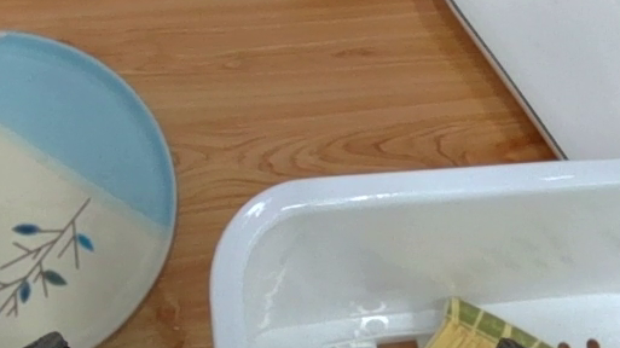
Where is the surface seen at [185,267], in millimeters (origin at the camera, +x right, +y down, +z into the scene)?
(-71, 54, 444)

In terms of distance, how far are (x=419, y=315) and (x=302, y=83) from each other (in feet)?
0.56

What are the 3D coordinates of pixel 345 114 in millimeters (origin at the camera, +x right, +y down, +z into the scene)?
(22, -37, 506)

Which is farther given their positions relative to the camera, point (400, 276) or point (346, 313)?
point (346, 313)

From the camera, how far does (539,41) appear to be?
548mm

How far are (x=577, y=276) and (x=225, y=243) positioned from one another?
0.757ft

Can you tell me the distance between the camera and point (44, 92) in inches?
18.14

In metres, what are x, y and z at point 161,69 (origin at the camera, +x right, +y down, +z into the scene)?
(-0.093, -0.064, 0.493)

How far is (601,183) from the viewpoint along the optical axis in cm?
31.7

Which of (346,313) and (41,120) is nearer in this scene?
(346,313)

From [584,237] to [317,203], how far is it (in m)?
0.15

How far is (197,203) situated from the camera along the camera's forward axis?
462mm

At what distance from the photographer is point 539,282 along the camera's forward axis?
0.42 metres

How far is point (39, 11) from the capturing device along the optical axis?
49.3 cm

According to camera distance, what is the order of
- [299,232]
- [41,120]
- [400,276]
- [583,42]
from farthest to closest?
[583,42]
[41,120]
[400,276]
[299,232]

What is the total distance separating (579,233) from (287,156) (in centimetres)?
18.8

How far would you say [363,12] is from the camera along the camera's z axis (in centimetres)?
54.1

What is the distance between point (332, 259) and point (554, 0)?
0.32 m

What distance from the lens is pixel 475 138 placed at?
519mm

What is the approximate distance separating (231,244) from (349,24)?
0.29 metres

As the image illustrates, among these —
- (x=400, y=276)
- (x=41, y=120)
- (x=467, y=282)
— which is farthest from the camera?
(x=41, y=120)

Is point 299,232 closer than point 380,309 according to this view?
Yes

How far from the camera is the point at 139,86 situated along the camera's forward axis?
485mm
